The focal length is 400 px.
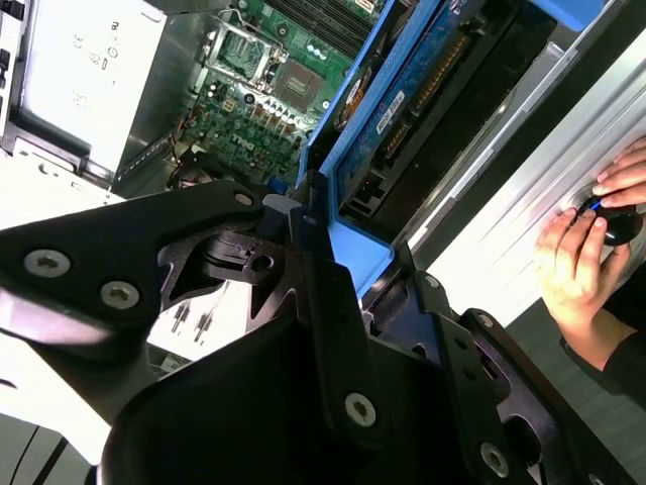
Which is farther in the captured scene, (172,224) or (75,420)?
(172,224)

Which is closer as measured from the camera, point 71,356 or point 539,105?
point 71,356

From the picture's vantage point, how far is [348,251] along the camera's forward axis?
13.5 cm

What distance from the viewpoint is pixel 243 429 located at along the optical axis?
0.200 feet

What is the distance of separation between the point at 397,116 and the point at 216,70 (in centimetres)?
32.7

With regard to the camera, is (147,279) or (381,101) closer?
(147,279)

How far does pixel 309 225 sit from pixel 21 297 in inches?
2.76

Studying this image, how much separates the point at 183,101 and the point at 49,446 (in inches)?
48.41

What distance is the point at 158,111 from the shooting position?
347 mm

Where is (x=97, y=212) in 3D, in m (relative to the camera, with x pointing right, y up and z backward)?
(-0.046, 0.006, -0.081)

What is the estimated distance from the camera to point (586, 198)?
18.44 inches

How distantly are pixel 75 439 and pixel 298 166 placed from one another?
0.41 metres

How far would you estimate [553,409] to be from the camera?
0.09 m

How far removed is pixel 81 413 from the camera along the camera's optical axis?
6.3 cm

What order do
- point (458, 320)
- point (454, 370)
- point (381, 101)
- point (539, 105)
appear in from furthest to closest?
point (539, 105) → point (381, 101) → point (458, 320) → point (454, 370)

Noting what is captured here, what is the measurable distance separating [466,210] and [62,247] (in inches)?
11.13

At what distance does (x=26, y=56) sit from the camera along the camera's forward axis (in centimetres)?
27.4

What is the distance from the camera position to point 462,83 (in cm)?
11.7

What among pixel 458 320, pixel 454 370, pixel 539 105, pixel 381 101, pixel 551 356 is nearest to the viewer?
pixel 454 370

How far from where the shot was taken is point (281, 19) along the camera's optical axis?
1.244ft

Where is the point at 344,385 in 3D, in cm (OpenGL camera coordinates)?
(0.4, -2.5, -6.8)

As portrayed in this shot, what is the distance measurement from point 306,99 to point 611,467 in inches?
15.46

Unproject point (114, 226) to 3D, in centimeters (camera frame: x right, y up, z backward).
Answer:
(-4.2, 0.3, -8.0)
